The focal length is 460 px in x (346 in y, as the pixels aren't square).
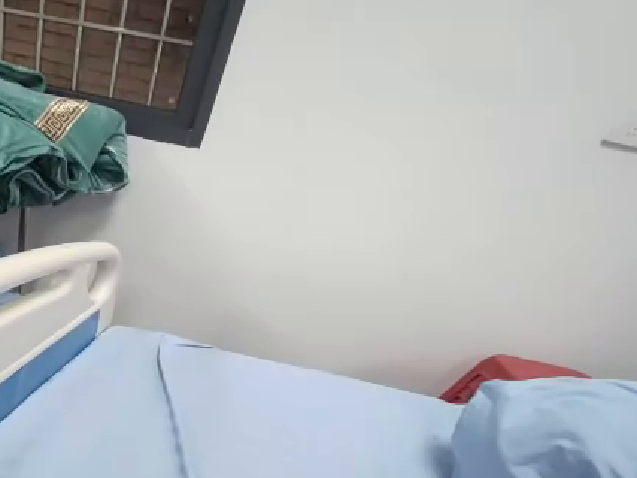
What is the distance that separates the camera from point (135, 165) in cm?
132.2

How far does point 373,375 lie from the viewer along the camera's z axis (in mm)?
1450

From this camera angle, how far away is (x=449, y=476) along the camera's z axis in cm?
73.0

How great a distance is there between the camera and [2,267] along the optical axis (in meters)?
0.382

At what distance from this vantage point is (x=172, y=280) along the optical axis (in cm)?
130.0

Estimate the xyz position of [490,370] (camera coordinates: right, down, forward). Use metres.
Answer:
(0.534, 0.546, 1.560)

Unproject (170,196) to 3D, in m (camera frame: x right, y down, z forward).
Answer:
(-0.409, -0.162, 1.329)

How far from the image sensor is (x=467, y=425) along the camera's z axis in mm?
730

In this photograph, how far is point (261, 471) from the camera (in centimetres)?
56.1

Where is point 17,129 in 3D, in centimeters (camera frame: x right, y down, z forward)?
(-56.2, -28.2, 86.7)

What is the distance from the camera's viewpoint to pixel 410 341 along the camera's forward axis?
1.496 meters

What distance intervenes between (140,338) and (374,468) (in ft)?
1.762

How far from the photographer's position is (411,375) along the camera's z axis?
1.488 m
